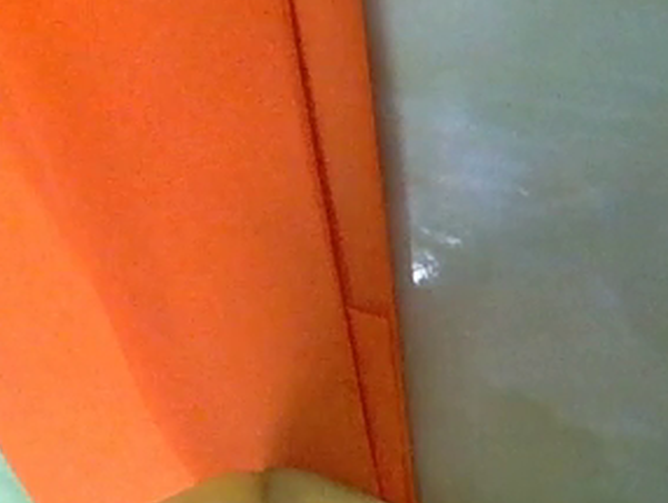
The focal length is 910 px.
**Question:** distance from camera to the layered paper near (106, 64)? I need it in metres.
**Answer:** 0.086 metres

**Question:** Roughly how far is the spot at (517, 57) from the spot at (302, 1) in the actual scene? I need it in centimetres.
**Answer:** 1.8 centimetres

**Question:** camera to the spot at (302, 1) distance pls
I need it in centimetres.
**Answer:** 7.2 centimetres

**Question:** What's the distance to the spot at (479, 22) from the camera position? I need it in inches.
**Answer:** 2.6 inches

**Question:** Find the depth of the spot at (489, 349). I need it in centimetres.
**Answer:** 7.6 centimetres

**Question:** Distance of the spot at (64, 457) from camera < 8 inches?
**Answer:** yes

